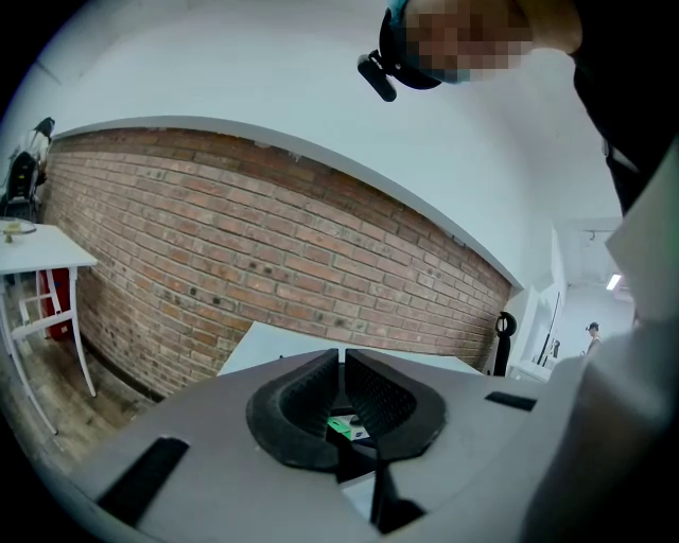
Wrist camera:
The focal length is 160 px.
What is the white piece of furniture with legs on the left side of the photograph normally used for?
It is normally used as a raised, flat surface on which to place objects or carry out work.
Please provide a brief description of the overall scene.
The photograph shows an indoor room through a wide-angle lens, with black gripper jaws in the foreground and a brick wall beneath a white upper wall behind them. White tables stand near the wall, and a person wearing dark clothing and a head-mounted device leans in at the upper right. Another person is visible in the background at the far right.
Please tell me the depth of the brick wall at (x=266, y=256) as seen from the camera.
Close to 56.4 cm.
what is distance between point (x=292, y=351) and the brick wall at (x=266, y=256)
It comes to 35.1 cm.
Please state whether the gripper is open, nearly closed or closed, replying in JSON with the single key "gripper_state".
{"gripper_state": "nearly closed"}
